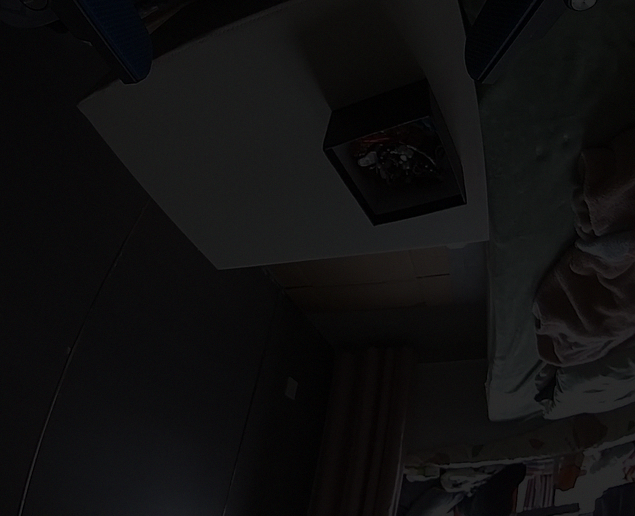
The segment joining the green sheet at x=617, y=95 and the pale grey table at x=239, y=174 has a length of 43.8 cm.
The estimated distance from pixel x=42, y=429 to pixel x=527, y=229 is 93.0 cm.
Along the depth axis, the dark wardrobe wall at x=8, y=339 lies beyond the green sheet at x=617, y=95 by 26.9 cm.
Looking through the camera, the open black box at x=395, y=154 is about 34.3 cm away.
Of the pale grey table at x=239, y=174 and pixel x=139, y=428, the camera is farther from pixel x=139, y=428.
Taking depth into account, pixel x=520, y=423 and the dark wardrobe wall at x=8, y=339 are 186.9 cm apart.
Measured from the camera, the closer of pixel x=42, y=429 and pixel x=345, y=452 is pixel x=42, y=429.
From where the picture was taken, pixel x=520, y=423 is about 144.6 cm away.
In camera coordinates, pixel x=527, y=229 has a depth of 43.7 cm.
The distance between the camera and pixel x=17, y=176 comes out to 55.4 cm.
